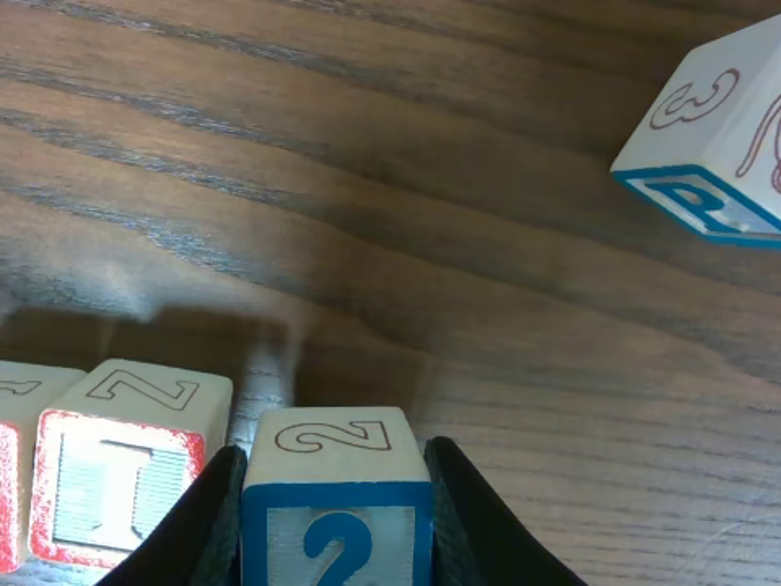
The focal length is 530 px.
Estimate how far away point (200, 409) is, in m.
0.101
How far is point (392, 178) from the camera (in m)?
0.116
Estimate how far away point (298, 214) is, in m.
0.117
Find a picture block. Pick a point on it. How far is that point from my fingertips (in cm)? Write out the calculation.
Where the fingertips would meet: pixel (326, 484), depth ≈ 9.5 cm
Picture block: pixel (734, 153), depth ≈ 8.8 cm
Forward = object depth - fingertip depth = 8.8 - 9.5 = -0.7 cm
Right of the fingertips ≈ 6.8 cm
Down from the fingertips ≈ -5.8 cm
Distance = sqrt(forward^2 + right^2 + down^2) = sqrt((-0.7)^2 + 6.8^2 + (-5.8)^2) = 9.0 cm
